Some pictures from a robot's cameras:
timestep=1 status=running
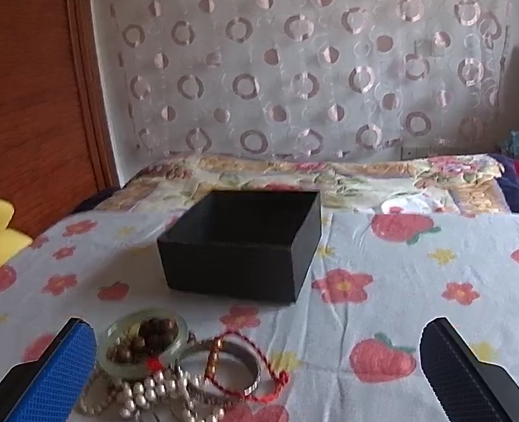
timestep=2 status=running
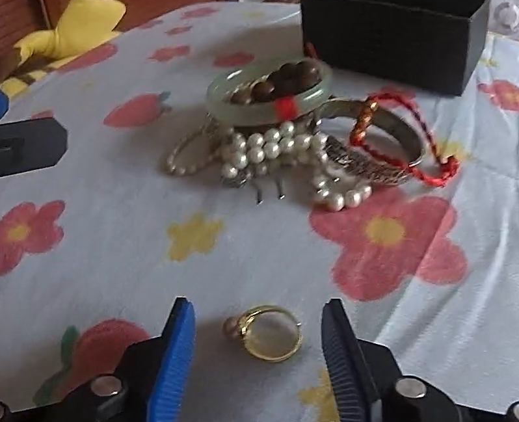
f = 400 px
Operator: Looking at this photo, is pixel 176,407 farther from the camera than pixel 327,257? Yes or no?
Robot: No
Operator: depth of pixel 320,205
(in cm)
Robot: 18 centimeters
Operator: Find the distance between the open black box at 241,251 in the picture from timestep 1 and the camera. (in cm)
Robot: 33 centimeters
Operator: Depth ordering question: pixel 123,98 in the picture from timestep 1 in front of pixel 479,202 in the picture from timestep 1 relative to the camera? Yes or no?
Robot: No
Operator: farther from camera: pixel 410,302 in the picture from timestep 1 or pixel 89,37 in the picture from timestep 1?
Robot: Pixel 89,37 in the picture from timestep 1
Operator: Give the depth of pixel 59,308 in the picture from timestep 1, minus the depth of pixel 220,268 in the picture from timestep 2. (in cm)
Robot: 21 centimeters
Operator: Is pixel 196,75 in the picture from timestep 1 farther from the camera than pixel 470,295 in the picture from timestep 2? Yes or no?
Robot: Yes
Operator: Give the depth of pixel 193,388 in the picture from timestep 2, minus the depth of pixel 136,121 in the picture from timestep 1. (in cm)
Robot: -225 centimeters
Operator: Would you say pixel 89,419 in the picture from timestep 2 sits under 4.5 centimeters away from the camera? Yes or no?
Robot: No
